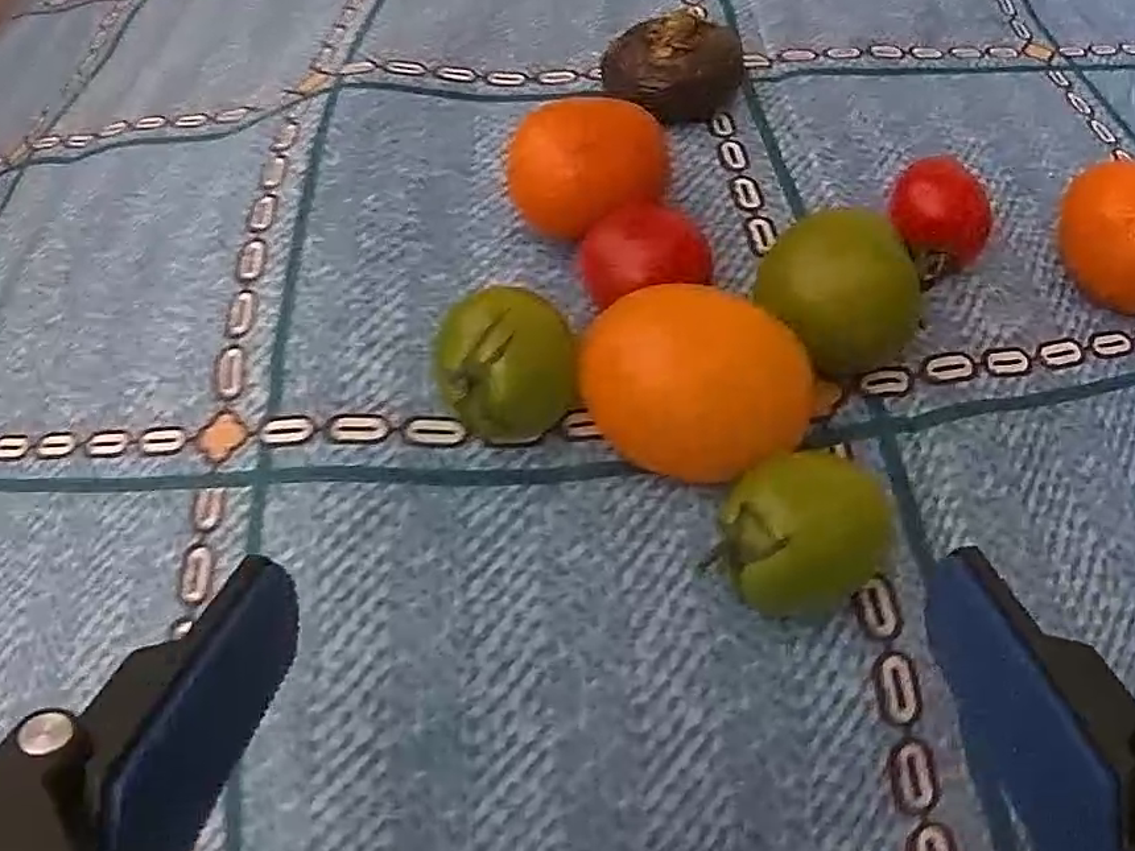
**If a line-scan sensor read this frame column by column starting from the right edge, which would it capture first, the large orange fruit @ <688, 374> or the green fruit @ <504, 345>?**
The large orange fruit.

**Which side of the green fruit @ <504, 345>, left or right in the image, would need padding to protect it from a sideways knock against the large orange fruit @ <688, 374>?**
Right.

